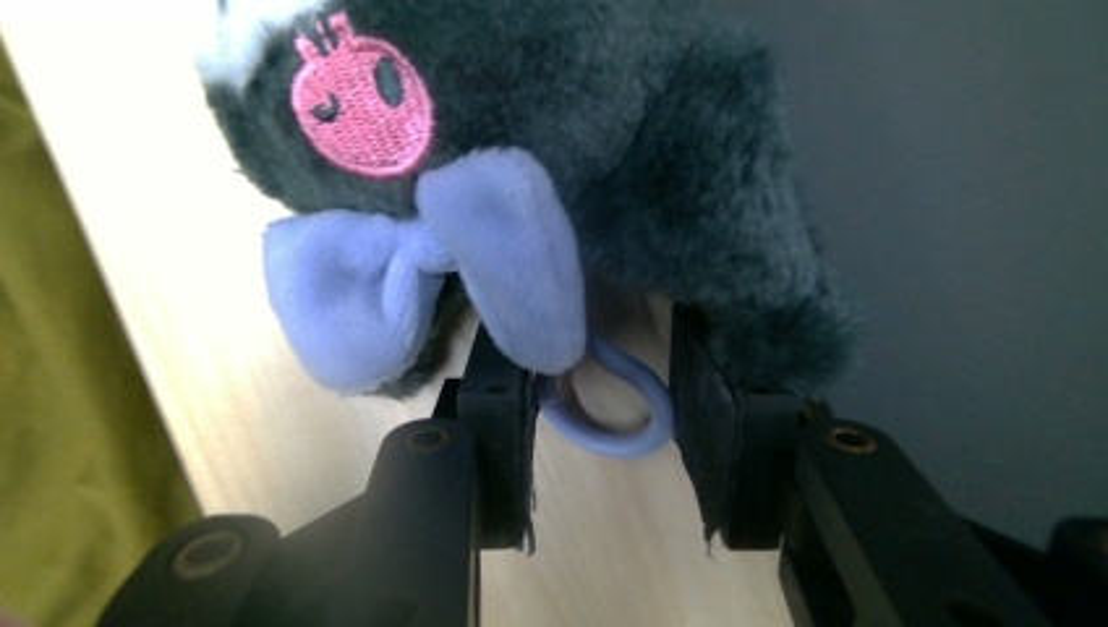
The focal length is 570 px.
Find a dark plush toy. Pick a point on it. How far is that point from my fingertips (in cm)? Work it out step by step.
Where the fingertips would meet: pixel (597, 356), depth ≈ 11.2 cm
Dark plush toy: pixel (529, 144), depth ≈ 6.7 cm
Forward = object depth − fingertip depth = 6.7 − 11.2 = -4.5 cm
Right of the fingertips ≈ -1.2 cm
Down from the fingertips ≈ -2.8 cm
Straight-line distance = √(forward² + right² + down²) = √((-4.5)² + (-1.2)² + (-2.8)²) = 5.4 cm
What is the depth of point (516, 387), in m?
0.075
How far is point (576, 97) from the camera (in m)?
0.063
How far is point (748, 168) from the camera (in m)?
0.064
